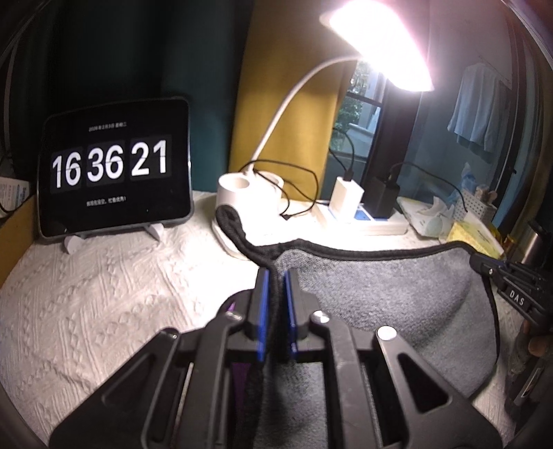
* **the tablet clock at x=114, y=173 camera depth:** 8.5 inches
* **point x=180, y=340–the tablet clock at x=114, y=173 distance:** 10.2 inches
* **point x=189, y=282/the desk lamp at x=249, y=193 farther from lens:** the desk lamp at x=249, y=193
* **spatial distance the desk lamp at x=249, y=193 to the grey towel at x=380, y=297:** 7.4 inches
